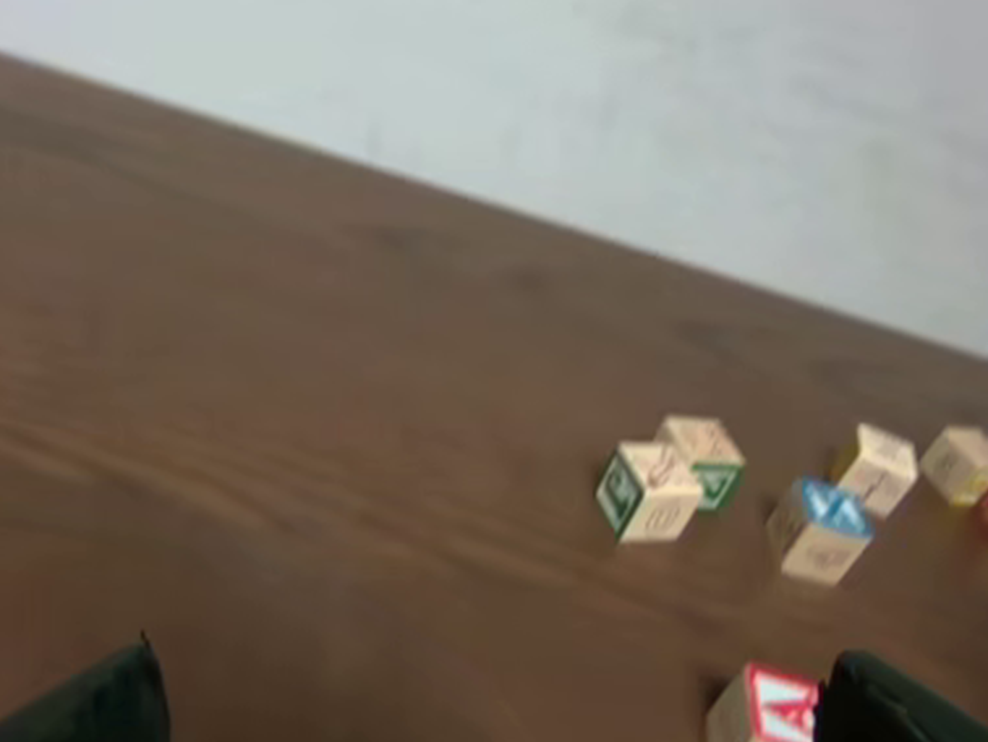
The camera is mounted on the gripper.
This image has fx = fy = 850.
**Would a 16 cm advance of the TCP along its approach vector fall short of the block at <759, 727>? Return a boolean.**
false

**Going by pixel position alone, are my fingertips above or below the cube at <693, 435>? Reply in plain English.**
In the image, the fingertips are below the cube at <693, 435>.

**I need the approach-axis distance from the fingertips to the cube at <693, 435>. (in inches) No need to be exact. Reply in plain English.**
The forward distance from the fingertips along the gripper's axis to the cube at <693, 435> is 10 in.

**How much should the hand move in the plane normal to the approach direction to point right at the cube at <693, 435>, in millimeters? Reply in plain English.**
To line the gripper up with the cube at <693, 435> in its own frame, it should move 89 mm right and 113 mm down.

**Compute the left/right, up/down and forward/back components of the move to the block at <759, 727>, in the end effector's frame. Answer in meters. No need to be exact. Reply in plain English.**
In the tool frame, the offset from the fingertips to the block at <759, 727> is 0.08 m right, 0.14 m down and 0.12 m forward.

